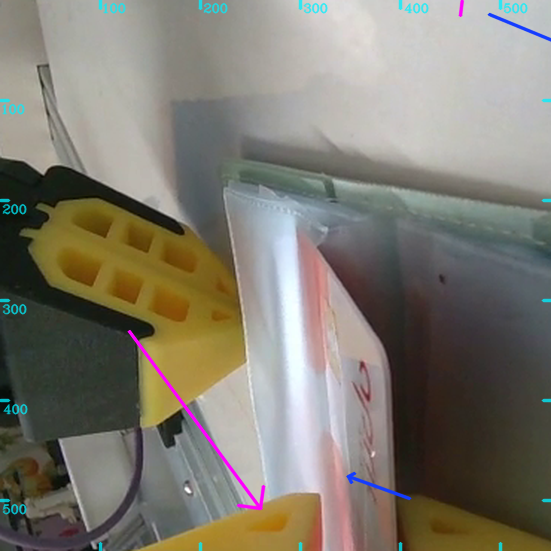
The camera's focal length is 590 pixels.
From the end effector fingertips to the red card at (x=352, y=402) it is 2.1 cm.
